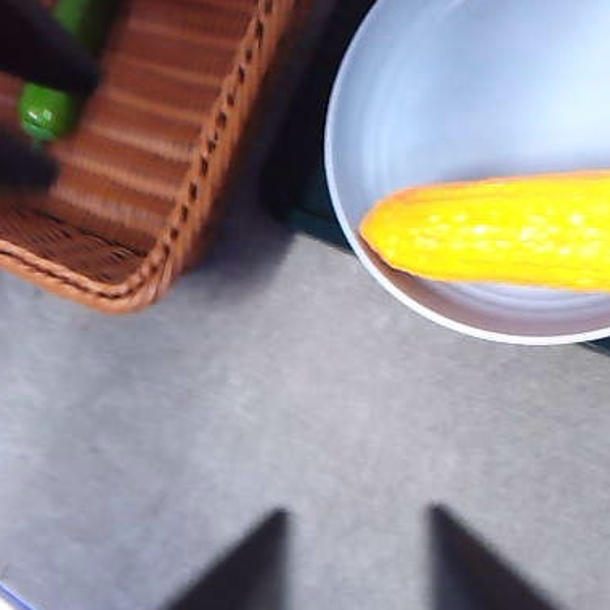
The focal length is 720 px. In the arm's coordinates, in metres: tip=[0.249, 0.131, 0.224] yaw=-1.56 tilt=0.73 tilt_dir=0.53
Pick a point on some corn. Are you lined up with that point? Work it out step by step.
Corn: at (536, 230)
Where the gripper would land if lowered vertically: (548, 537)
Gap right in the image: about 0.009 m
Gap up in the image: about 0.114 m
Image right, in the arm's axes = (cos(yaw), sin(yaw)) = (cos(-1.56), sin(-1.56)) = (0.011, -1.000)
Image up, in the arm's axes = (-sin(yaw), cos(yaw)) = (1.000, 0.011)
Move = gap right * image right + gap up * image up = 0.009 * (0.011, -1.000) + 0.114 * (1.000, 0.011) = (0.114, -0.008) m
Target = tip + move = (0.249, 0.131) + (0.114, -0.008) = (0.363, 0.123) m
Distance to move = sqrt(0.114^2 + (-0.008)^2) = 0.114 m
Lined up (within 0.02 m)? 0.114 >= 0.02, so no
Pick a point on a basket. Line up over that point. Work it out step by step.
Basket: at (174, 114)
Where the gripper would land if lowered vertically: (548, 537)
Gap right in the image: about -0.182 m
Gap up in the image: about 0.218 m
Image right, in the arm's axes = (cos(yaw), sin(yaw)) = (cos(-1.56), sin(-1.56)) = (0.011, -1.000)
Image up, in the arm's axes = (-sin(yaw), cos(yaw)) = (1.000, 0.011)
Move = gap right * image right + gap up * image up = -0.182 * (0.011, -1.000) + 0.218 * (1.000, 0.011) = (0.216, 0.184) m
Target = tip + move = (0.249, 0.131) + (0.216, 0.184) = (0.465, 0.315) m
Distance to move = sqrt(0.216^2 + 0.184^2) = 0.284 m
Already lined up (within 0.02 m)? 0.284 >= 0.02, so no
